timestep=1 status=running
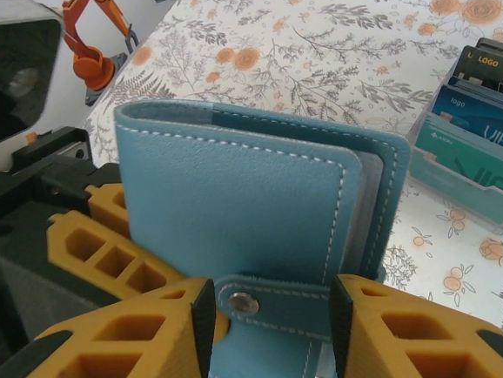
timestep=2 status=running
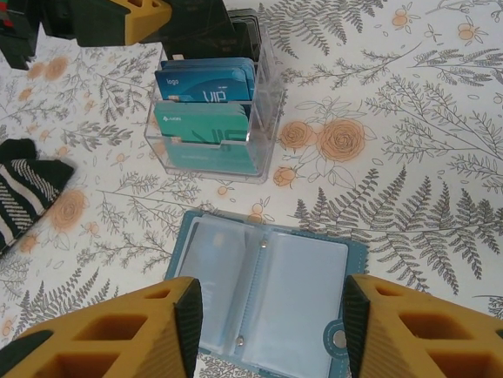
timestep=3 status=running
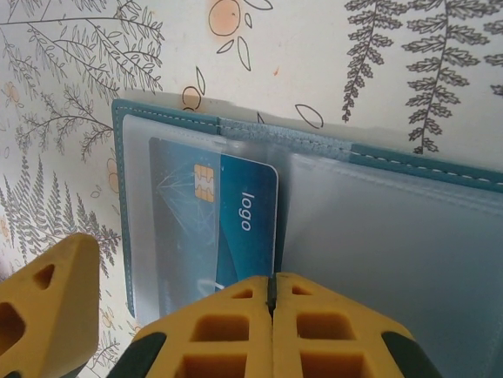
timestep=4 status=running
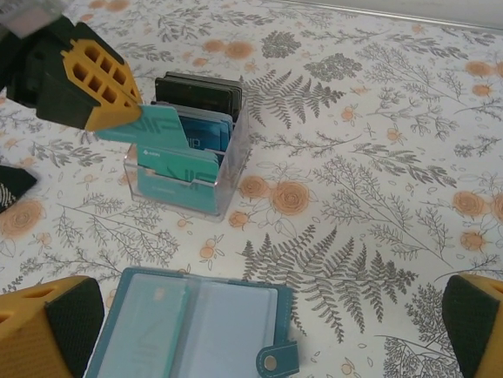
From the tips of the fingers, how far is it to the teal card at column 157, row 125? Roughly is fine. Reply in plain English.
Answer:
The distance from the fingertips to the teal card at column 157, row 125 is 22 centimeters.
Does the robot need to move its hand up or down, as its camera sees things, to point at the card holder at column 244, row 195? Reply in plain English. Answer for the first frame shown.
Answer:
In my own camera frame, to point at the card holder at column 244, row 195 I have to go up.
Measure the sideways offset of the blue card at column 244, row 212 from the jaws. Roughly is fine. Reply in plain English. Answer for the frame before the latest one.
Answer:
The lateral shift required before the jaws line up with the blue card at column 244, row 212 is 1 centimeter left.
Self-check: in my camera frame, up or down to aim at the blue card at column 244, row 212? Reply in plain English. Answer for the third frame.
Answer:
The gripper, to aim squarely at the blue card at column 244, row 212, must move in the image up.
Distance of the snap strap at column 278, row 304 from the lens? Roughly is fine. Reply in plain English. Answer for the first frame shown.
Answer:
The camera depth at the snap strap at column 278, row 304 is 10 centimeters.
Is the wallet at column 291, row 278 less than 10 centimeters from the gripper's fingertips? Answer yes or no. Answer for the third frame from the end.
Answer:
no
